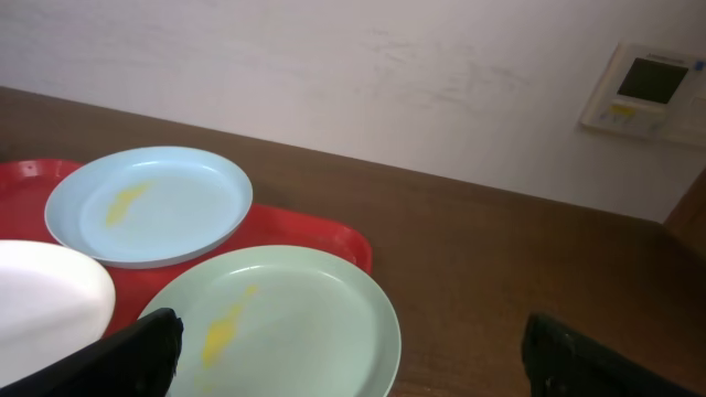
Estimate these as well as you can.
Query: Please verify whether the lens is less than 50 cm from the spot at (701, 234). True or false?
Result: false
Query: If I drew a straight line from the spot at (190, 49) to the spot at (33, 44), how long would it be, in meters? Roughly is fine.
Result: 0.26 m
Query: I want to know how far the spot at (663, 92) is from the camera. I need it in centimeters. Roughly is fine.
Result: 55 cm
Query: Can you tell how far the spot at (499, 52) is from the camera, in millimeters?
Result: 537 mm
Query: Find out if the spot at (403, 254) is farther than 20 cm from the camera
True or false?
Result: true
